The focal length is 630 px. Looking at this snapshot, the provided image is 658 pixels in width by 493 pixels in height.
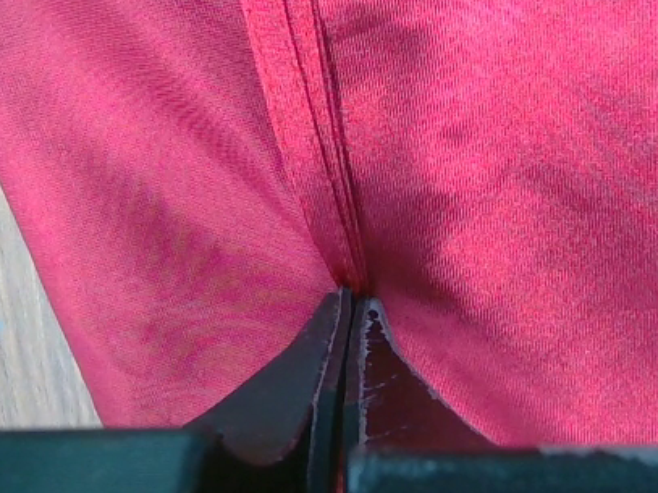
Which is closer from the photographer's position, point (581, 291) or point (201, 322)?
point (581, 291)

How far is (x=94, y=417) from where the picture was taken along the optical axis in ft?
0.608

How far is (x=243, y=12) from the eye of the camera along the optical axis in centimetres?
12.9

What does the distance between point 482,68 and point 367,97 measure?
24mm

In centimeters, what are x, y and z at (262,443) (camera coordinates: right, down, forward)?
(-0.7, 2.1, 7.1)

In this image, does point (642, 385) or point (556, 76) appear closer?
point (556, 76)

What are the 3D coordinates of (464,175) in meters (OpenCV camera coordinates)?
(0.029, -0.015, 0.132)

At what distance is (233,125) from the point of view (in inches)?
5.41

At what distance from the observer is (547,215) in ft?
0.435

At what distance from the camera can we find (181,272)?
0.156 m

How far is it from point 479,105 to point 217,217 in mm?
64

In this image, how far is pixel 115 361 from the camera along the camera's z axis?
0.169 metres

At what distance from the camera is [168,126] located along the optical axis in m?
0.141

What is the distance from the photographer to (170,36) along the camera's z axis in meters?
0.133

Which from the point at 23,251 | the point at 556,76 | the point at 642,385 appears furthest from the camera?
the point at 23,251

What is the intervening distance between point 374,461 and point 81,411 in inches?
6.71

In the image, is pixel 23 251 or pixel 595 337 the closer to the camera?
pixel 595 337

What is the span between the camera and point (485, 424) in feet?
0.509

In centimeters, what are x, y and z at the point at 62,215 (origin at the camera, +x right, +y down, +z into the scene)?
(-6.3, -0.8, 15.5)

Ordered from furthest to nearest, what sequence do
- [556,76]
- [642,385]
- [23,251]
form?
1. [23,251]
2. [642,385]
3. [556,76]

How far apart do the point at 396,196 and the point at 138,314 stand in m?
0.072

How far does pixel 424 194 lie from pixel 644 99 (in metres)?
0.049

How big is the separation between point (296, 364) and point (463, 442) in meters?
0.034
